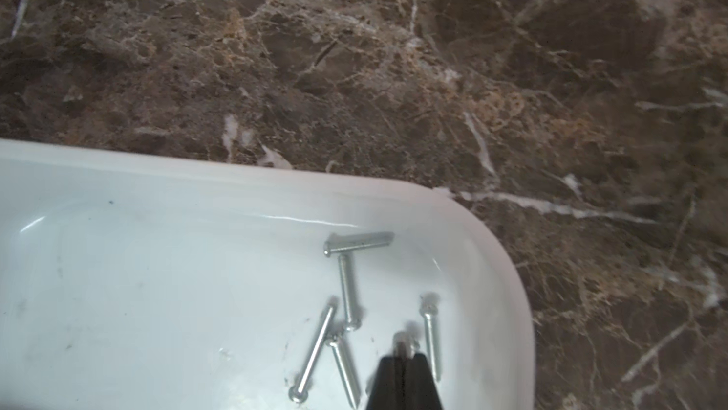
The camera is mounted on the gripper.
[INFO] move to the screw located at <298, 392> in tool frame: left by 1.9 inches, down by 2.6 inches, forward by 1.5 inches
